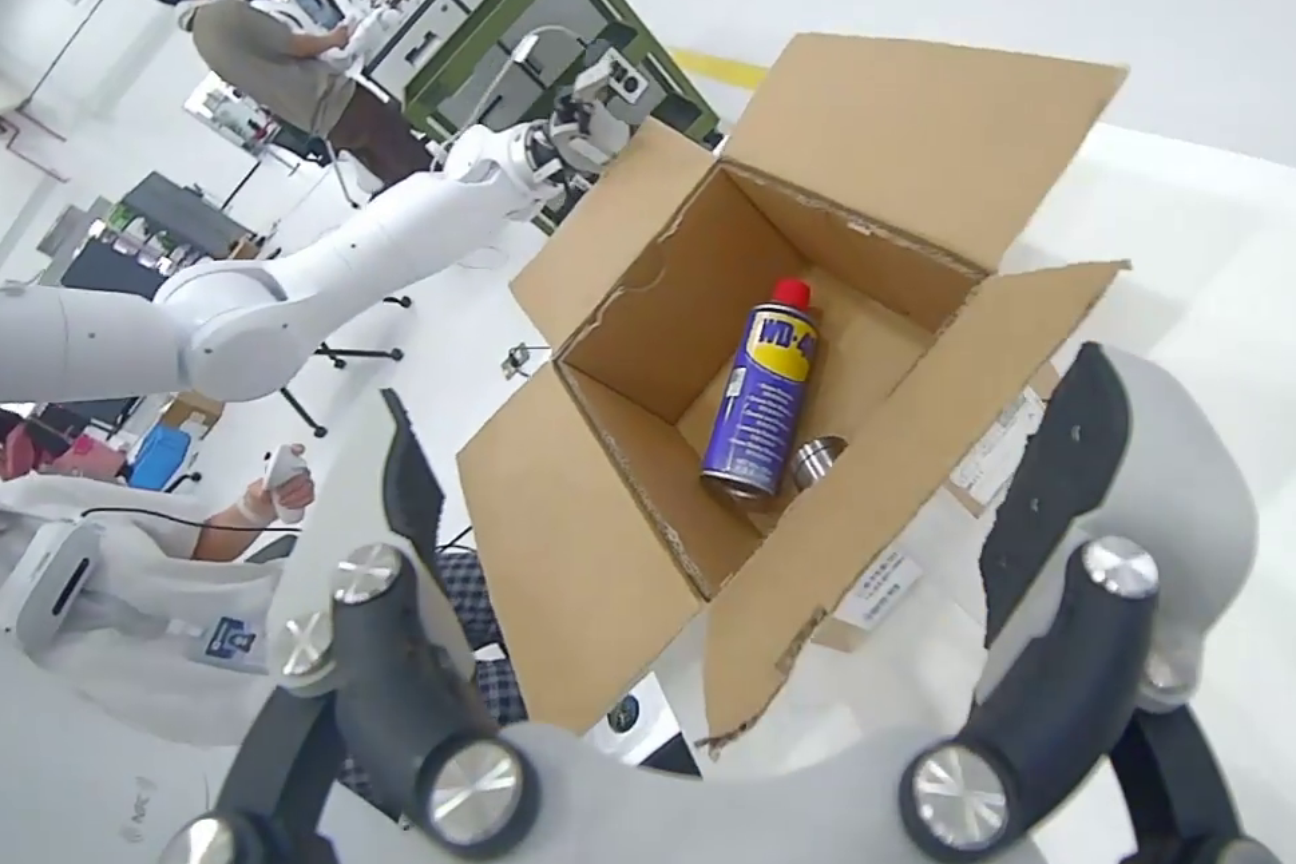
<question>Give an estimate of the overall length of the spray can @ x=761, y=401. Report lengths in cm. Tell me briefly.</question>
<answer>I'd guess 19.8 centimetres.</answer>
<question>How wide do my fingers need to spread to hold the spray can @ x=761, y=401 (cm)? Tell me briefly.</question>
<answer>Looks like 6.7 centimetres.</answer>
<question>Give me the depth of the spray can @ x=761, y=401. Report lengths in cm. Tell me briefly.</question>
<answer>Approximately 52.8 centimetres.</answer>
